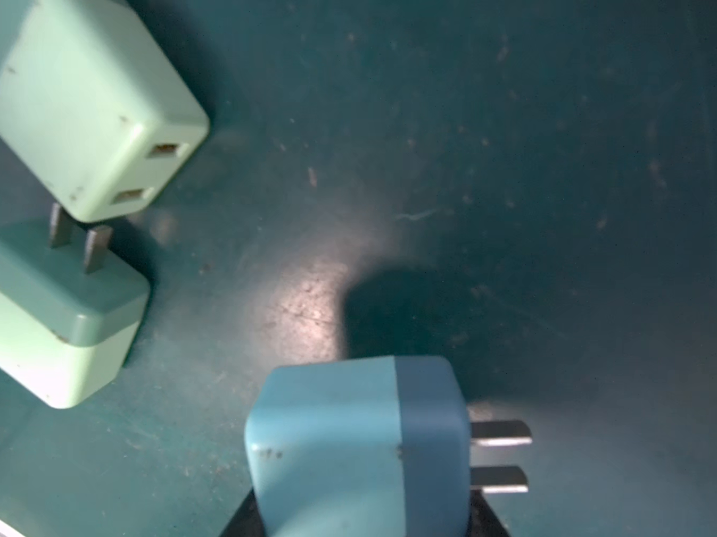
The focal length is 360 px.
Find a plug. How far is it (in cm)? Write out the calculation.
Position in the image: (62, 69)
Edge pixels: (12, 149), (145, 28)
Size in pixels = √((145 - 12)² + (149 - 28)²) = 180 px
Real size ≈ 4.4 cm
Distance = focal length · real size / size in pixels = 360 · 4.4 / 180 = 8.8 cm
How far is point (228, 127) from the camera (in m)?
0.101
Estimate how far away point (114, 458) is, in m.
0.159
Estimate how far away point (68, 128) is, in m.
0.086
